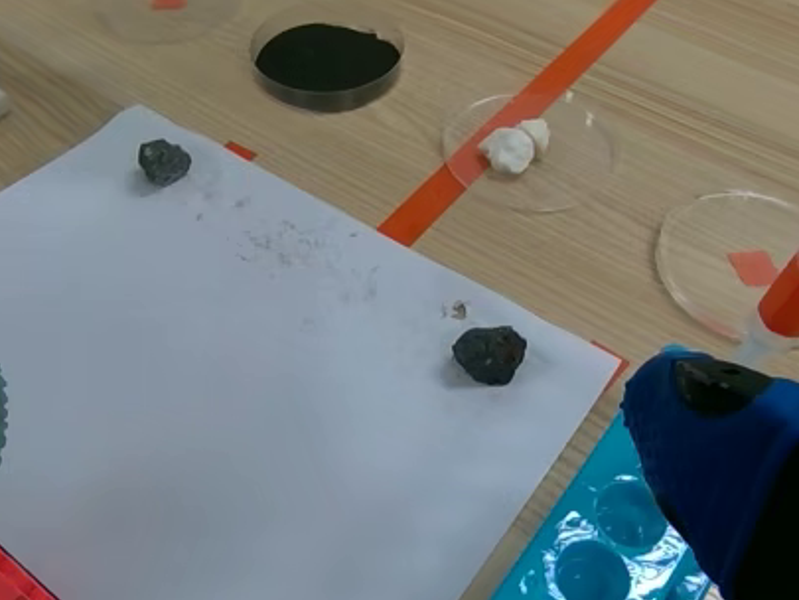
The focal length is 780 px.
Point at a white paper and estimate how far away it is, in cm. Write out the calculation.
Location: (202, 405)
Edge pixels: (47, 586), (317, 199)
Apparent span = √((317 - 47)² + (586 - 199)²) = 472 px
Real span ≈ 21.3 cm
Depth = focal length · real span / apparent span = 780 · 21.3 / 472 = 35.2 cm
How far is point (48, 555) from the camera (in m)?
0.287
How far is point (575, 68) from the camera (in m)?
0.447
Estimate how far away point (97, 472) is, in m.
0.306
